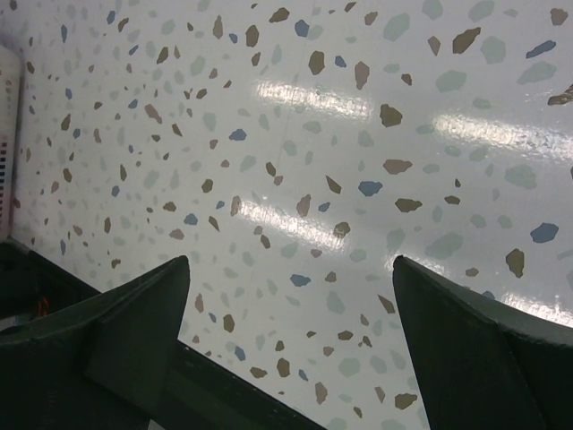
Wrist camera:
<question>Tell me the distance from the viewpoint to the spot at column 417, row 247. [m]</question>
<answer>About 0.267m</answer>
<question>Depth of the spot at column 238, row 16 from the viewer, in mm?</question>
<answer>About 319mm</answer>
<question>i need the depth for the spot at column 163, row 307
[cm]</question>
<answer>About 11.7cm</answer>
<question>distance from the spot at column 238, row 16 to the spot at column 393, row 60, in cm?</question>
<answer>About 15.2cm</answer>
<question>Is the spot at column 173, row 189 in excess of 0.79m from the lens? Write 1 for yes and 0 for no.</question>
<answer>0</answer>
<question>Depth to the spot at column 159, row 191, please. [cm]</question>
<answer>About 38.4cm</answer>
